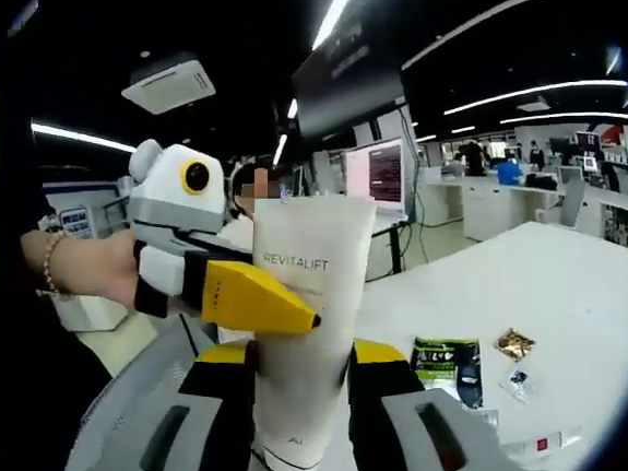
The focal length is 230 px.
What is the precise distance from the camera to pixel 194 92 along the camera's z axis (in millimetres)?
2238

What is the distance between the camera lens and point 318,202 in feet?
0.300

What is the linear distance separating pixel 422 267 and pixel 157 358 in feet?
2.137

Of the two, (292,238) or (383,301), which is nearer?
(292,238)

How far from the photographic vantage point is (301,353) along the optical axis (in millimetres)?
89

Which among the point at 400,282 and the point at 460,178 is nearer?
the point at 400,282

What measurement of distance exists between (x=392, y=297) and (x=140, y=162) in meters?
0.523

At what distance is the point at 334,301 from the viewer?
8.8 centimetres

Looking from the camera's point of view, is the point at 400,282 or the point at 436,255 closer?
the point at 400,282

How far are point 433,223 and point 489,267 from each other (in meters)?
3.317

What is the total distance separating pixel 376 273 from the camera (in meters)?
2.211

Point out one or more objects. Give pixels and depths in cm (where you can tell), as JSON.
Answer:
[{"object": "white squeeze tube marked REVITALIFT", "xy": [311, 272], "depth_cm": 8.9}, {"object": "white table", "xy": [578, 294]}]

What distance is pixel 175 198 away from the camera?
144mm

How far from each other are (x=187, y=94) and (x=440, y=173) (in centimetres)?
388.7

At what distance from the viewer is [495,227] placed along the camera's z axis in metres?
2.064

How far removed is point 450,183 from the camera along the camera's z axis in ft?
9.576

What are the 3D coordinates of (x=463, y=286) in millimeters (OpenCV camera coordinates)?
(355, 118, 455)

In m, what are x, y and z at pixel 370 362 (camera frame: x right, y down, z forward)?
(0.023, 0.050, 0.080)
